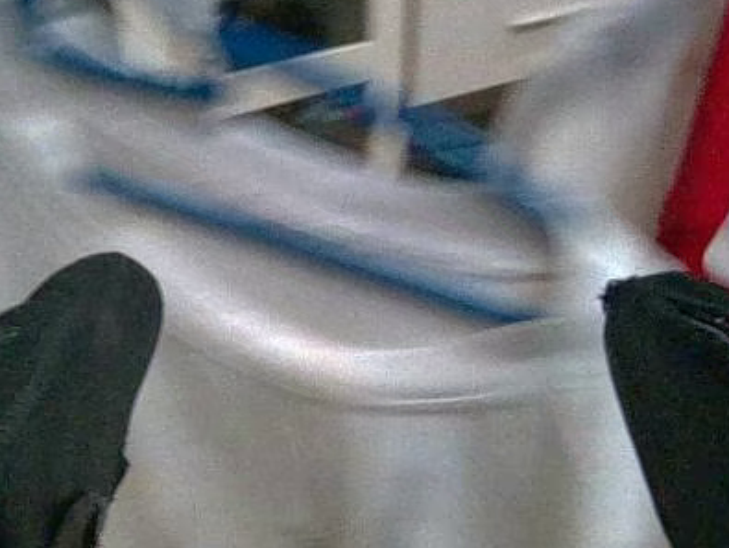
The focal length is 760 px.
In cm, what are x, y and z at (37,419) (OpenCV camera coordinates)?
(-2.9, 1.3, 6.7)

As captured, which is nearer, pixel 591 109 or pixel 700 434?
pixel 700 434

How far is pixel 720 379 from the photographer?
0.079 m

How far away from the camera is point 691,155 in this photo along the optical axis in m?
0.424

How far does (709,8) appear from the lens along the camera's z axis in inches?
15.14

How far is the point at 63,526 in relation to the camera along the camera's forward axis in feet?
0.240

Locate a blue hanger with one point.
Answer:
(274, 240)

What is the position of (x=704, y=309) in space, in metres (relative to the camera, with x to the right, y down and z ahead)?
(0.037, 0.004, 0.085)

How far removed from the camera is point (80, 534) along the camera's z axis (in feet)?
0.254

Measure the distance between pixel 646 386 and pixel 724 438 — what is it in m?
0.015

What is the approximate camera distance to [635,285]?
0.096m

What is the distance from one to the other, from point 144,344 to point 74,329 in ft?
0.081

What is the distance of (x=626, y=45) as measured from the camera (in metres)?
0.409

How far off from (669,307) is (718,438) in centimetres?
1.6

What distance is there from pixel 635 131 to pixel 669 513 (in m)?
0.382

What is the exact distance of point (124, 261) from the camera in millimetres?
96

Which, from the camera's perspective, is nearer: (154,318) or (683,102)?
(154,318)

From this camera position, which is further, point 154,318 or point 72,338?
point 154,318
